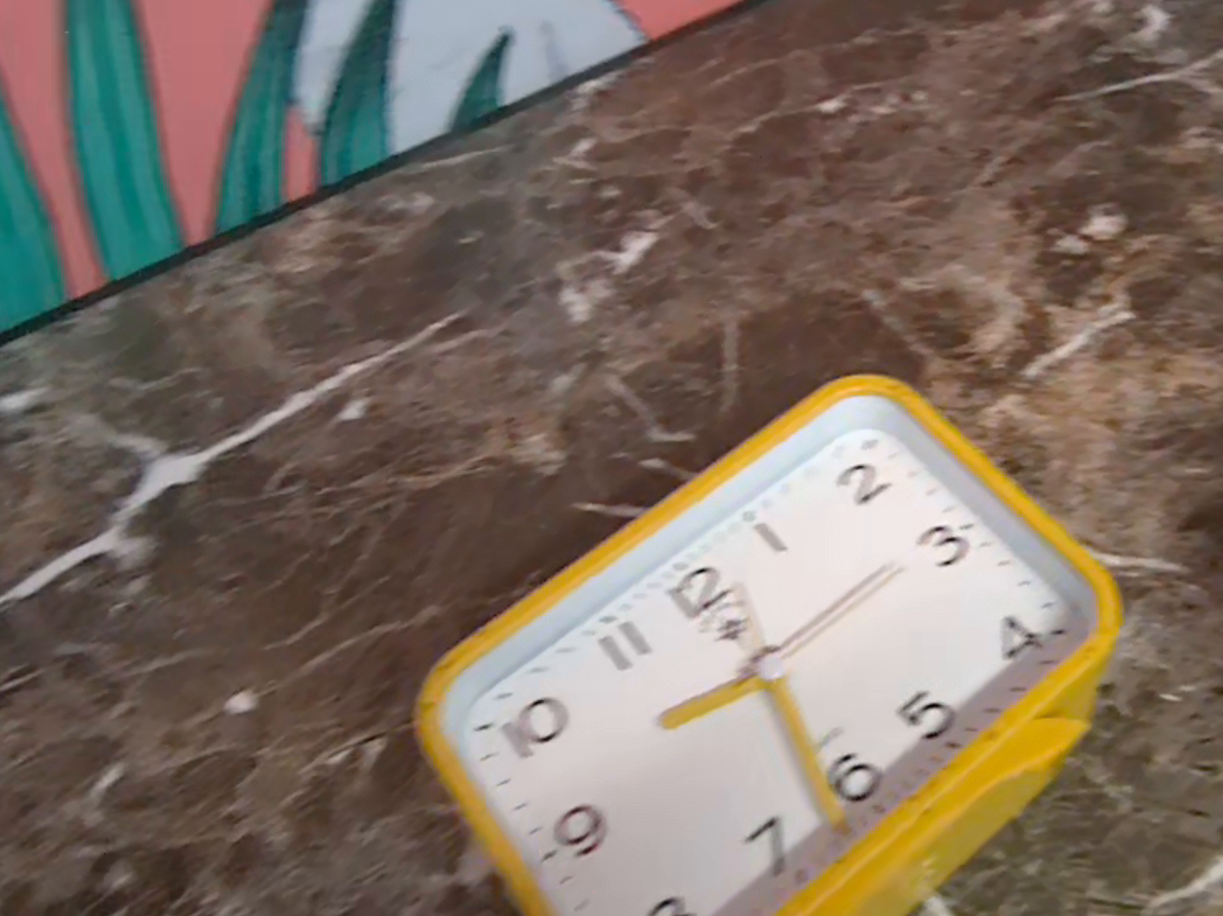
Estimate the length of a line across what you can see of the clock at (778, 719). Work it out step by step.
Physical size: about 14.5 cm
Endpoints: (517, 906), (1054, 522)
Size in pixels = sqrt((1054 - 517)^2 + (906 - 522)^2) = 660 px
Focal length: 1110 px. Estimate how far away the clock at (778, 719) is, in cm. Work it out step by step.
Depth = focal length * physical size / size in pixels = 1110 * 14.5 / 660 = 24.4 cm
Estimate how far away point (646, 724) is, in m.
0.259
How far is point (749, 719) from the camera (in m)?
0.258
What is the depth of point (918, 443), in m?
0.288
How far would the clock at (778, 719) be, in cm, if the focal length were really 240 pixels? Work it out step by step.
Depth = focal length * physical size / size in pixels = 240 * 14.5 / 660 = 5.3 cm
